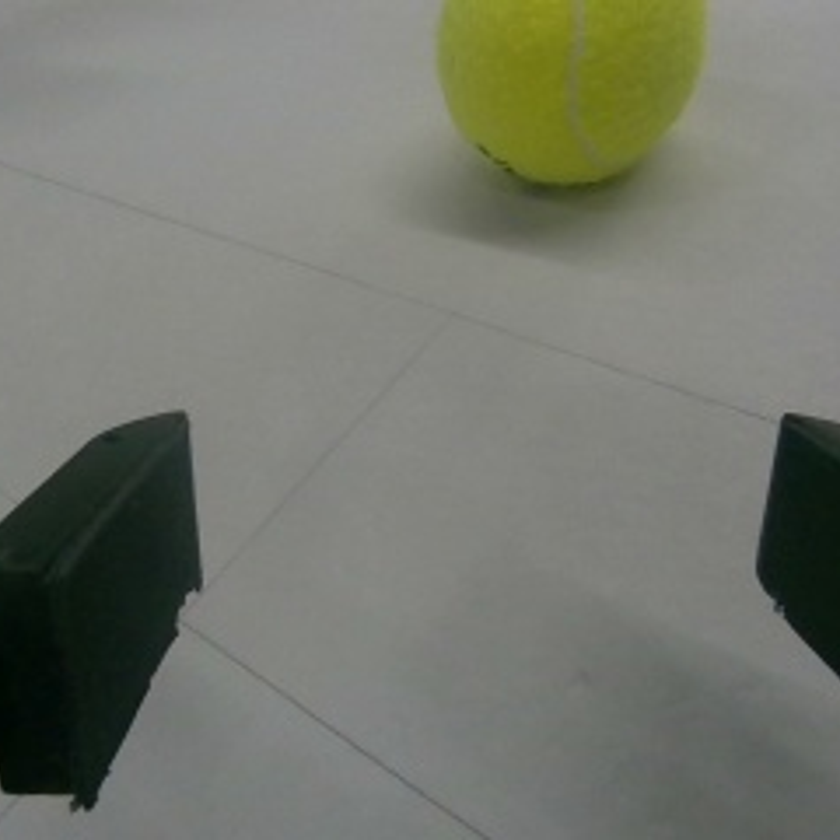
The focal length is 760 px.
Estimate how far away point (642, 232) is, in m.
0.195
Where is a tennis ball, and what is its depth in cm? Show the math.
Position in the image: (565, 71)
Opposite edges: (446, 92), (691, 92)
Size in the image = 691 - 446 = 245 px
Real size ≈ 5.9 cm
Distance from the camera = focal length × real size / size in the image = 760 × 5.9 / 245 = 18.3 cm
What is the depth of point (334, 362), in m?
0.179
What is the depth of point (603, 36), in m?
0.166
